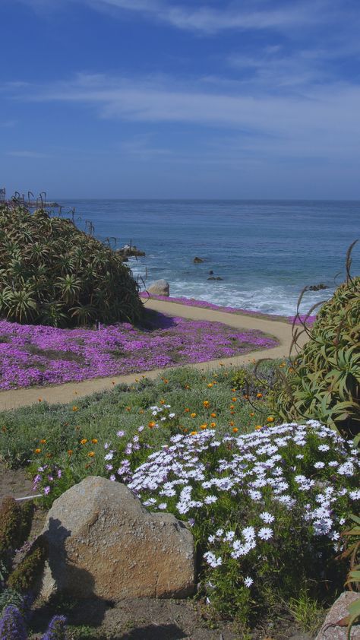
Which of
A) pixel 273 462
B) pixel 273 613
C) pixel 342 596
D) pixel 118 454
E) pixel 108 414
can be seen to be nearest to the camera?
pixel 342 596

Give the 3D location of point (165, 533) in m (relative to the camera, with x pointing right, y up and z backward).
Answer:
(-0.09, -1.34, -3.31)

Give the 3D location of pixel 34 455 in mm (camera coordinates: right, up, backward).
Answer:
(-1586, -1478, -5758)

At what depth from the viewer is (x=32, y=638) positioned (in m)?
2.72

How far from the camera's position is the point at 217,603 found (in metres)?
3.07

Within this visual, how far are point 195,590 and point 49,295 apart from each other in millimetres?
11323

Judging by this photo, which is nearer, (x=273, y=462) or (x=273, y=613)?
(x=273, y=613)

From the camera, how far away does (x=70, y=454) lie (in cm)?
554

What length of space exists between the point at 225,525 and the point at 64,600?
109 cm

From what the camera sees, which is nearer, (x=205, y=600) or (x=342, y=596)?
(x=342, y=596)

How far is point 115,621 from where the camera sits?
3047 millimetres

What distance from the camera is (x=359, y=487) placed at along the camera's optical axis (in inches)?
136

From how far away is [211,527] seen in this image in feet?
11.3

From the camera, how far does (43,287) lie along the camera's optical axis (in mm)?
13859

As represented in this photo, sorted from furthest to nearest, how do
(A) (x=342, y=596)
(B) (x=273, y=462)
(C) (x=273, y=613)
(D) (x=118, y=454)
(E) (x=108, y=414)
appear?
(E) (x=108, y=414) > (D) (x=118, y=454) > (B) (x=273, y=462) > (C) (x=273, y=613) > (A) (x=342, y=596)

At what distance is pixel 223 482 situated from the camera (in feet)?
11.4

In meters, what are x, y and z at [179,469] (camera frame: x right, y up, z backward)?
(0.00, -1.12, -3.95)

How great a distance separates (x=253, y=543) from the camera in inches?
118

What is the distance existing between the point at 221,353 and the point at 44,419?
6559 mm

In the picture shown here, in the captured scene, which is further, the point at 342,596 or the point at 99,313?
the point at 99,313

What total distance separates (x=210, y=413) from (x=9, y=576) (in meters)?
4.29

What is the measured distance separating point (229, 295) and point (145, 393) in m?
21.1

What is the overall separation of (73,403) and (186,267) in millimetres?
32859
